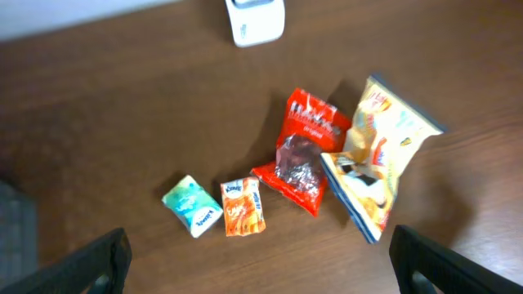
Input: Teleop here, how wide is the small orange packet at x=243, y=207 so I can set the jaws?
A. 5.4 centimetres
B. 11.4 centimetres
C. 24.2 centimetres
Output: A. 5.4 centimetres
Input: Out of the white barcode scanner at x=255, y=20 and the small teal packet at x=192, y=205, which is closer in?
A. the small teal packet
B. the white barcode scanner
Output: A. the small teal packet
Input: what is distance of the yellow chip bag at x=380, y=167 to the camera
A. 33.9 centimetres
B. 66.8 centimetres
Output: A. 33.9 centimetres
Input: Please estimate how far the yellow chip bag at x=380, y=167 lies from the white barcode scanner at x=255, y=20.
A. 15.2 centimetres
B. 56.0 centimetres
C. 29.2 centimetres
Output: C. 29.2 centimetres
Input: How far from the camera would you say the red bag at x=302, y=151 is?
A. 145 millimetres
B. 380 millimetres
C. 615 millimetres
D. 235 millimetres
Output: B. 380 millimetres
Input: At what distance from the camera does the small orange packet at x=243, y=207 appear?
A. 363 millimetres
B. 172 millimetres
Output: A. 363 millimetres
